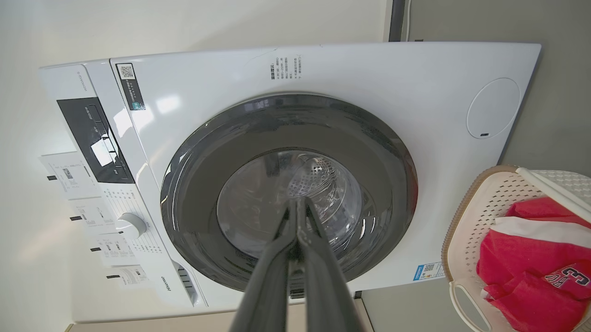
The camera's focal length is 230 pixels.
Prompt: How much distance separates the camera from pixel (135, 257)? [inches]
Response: Approximately 22.0 in.

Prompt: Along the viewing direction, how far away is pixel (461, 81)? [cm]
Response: It's about 36.0 cm away.

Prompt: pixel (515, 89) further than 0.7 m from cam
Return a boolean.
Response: False

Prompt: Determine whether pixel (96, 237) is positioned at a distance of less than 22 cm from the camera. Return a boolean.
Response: False

